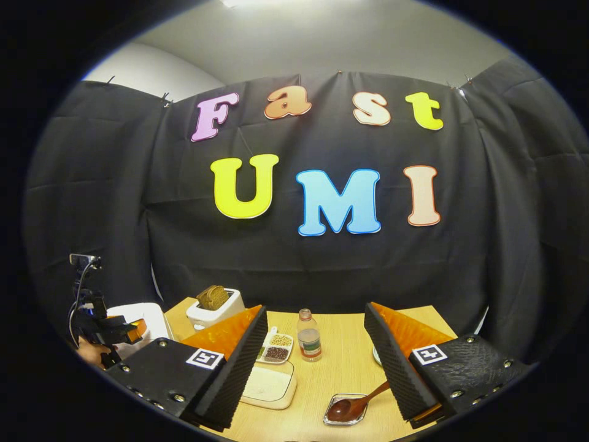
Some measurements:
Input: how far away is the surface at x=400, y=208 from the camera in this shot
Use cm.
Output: I'd say 78.6 cm.
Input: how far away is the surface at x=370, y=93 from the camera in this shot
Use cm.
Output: I'd say 82.4 cm.
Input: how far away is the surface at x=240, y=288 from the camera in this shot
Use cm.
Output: I'd say 91.2 cm.
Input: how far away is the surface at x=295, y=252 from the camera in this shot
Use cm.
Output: I'd say 87.2 cm.
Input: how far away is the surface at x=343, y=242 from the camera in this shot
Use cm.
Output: I'd say 83.5 cm.
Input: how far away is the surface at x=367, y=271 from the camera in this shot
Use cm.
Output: I'd say 81.1 cm.
